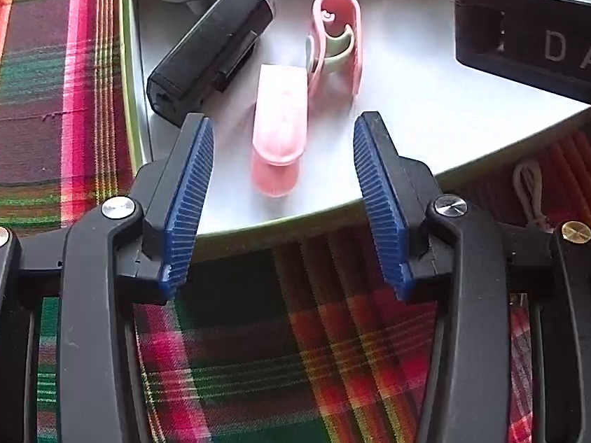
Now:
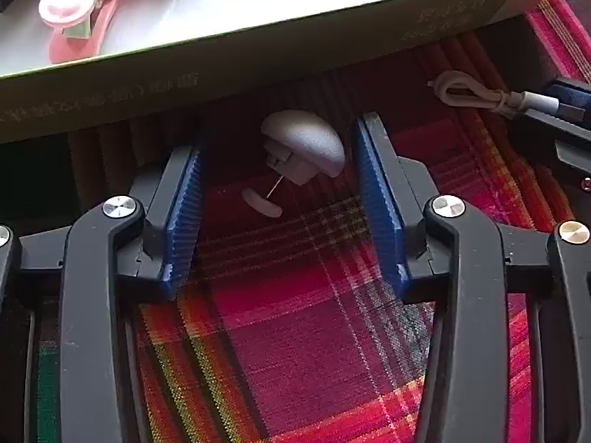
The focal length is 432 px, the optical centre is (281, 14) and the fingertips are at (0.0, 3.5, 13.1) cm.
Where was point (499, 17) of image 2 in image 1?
out of view
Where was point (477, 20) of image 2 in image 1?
[588, 123]
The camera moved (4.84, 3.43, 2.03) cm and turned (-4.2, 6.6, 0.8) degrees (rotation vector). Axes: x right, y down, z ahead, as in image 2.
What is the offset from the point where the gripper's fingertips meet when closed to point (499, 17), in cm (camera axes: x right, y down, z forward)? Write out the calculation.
Same point in image 1: out of view, so can't triangulate
Depth ≈ 16.9 cm
Right of the camera ≈ 9.4 cm
Down from the camera ≈ 0.1 cm
Offset = (right, down, depth) - fingertips = (9.4, 0.1, 16.9) - (0.0, 3.5, 13.1) = (9.4, -3.4, 3.8) cm
Between the fingers? no
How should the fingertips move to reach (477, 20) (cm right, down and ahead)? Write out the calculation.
Same point in image 1: (588, 123)
Lens distortion: too large to triangulate
Depth ≈ 16.1 cm
Right of the camera ≈ 7.9 cm
Down from the camera ≈ 0.2 cm
Offset = (right, down, depth) - fingertips = (7.9, 0.2, 16.1) - (0.0, 3.5, 13.1) = (7.9, -3.3, 3.0) cm
Between the fingers? no
